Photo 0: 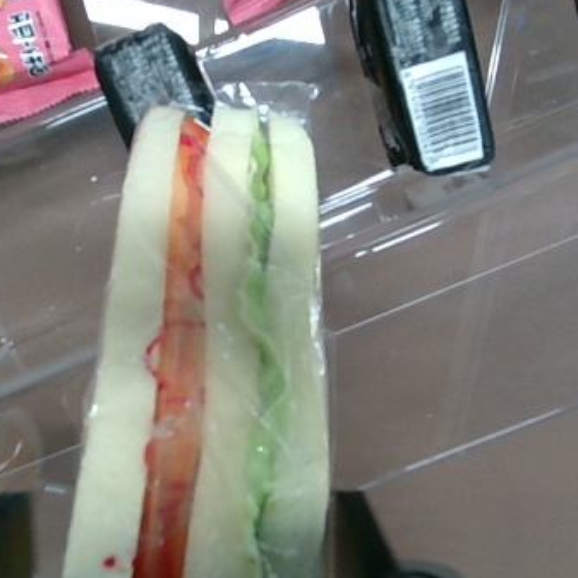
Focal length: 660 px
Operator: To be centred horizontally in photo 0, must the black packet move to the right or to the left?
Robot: Right
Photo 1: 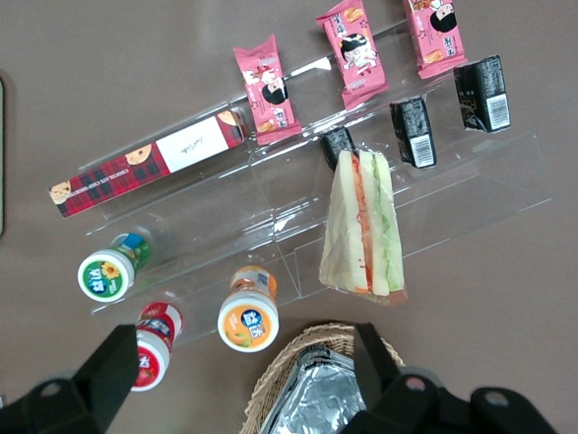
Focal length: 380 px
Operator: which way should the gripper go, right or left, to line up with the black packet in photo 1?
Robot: Right
